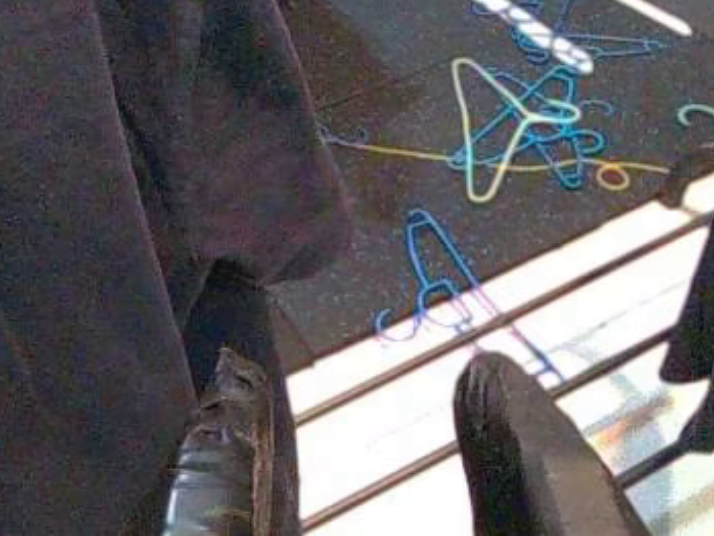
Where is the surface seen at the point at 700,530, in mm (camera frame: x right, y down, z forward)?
(338, 262, 836)

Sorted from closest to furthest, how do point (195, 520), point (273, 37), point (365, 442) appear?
point (195, 520), point (273, 37), point (365, 442)

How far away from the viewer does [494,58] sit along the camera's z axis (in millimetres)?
1378

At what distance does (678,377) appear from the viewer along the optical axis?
2.337 feet

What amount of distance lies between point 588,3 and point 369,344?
0.851m

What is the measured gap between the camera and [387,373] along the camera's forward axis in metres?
0.933

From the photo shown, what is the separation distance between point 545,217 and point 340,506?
20.82 inches

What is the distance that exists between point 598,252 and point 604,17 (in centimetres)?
56.1

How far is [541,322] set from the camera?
3.311 ft

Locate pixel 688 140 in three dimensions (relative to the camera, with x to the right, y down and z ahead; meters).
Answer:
(0.472, -0.182, 1.242)

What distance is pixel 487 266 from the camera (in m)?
1.064

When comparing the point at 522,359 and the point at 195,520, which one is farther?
the point at 522,359

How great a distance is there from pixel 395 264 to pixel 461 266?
8.2 centimetres

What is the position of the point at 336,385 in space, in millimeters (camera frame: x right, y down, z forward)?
(-26, 137, 943)

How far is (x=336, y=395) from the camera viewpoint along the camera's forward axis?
90.8 cm

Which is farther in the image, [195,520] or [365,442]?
[365,442]

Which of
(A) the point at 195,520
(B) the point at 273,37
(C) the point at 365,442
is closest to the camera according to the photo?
(A) the point at 195,520

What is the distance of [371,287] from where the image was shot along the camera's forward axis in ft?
3.412

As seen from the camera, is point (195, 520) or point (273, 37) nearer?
point (195, 520)

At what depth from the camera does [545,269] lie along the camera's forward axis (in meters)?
1.066

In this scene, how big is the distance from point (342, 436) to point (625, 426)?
307 millimetres

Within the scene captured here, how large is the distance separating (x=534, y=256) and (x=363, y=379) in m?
0.293

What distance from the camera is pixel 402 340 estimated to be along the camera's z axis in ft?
3.226
